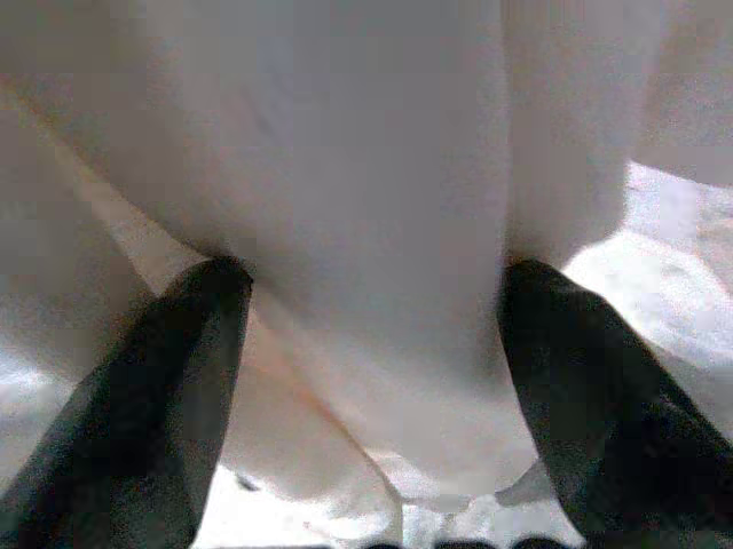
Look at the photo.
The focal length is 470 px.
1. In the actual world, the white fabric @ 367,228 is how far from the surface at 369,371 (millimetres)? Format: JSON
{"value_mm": 43}
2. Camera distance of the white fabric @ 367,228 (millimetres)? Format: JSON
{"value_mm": 69}
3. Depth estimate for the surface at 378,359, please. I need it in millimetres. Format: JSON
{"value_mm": 96}
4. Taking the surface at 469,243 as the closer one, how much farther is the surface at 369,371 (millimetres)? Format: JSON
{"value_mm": 29}
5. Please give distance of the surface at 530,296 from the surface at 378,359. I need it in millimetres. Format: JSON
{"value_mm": 34}
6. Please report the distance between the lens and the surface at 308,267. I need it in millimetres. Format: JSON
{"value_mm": 80}
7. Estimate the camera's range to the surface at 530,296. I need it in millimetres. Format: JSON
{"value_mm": 77}
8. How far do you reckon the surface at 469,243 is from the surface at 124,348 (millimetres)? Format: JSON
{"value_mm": 53}
